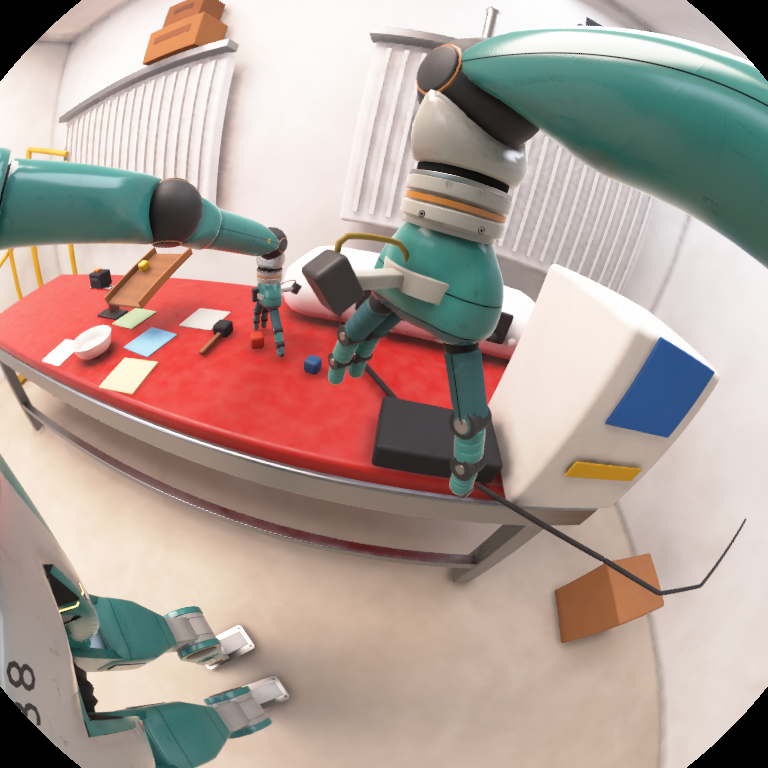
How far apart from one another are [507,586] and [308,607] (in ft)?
2.573

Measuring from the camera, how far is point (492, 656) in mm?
694

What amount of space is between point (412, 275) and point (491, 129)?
0.088 meters

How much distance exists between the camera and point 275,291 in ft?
1.942

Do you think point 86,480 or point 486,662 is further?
point 86,480

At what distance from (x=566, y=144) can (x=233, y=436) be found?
21.69 inches

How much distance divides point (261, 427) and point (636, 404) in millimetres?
593

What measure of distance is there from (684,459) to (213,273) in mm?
2810

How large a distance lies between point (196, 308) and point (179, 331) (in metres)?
0.151

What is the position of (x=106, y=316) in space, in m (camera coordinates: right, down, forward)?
(-0.925, -0.225, 0.654)

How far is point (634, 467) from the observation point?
36.6cm

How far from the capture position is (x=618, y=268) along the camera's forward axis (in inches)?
42.56

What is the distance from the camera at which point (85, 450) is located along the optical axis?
2.472 ft

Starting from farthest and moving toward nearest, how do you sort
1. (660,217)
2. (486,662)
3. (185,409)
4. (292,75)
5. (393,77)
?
(660,217), (292,75), (393,77), (486,662), (185,409)

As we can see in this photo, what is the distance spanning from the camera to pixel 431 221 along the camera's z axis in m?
0.127

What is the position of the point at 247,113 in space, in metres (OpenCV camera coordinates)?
(-0.677, -1.342, 0.906)

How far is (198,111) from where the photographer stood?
774 millimetres

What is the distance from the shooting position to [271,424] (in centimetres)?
50.4

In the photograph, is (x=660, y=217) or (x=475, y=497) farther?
(x=660, y=217)

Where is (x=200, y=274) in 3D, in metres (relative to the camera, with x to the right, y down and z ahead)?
(-1.112, -0.664, 1.462)

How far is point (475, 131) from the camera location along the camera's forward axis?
0.307 feet

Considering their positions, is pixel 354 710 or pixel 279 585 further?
pixel 279 585

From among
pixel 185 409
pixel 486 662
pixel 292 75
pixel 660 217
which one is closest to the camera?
pixel 185 409
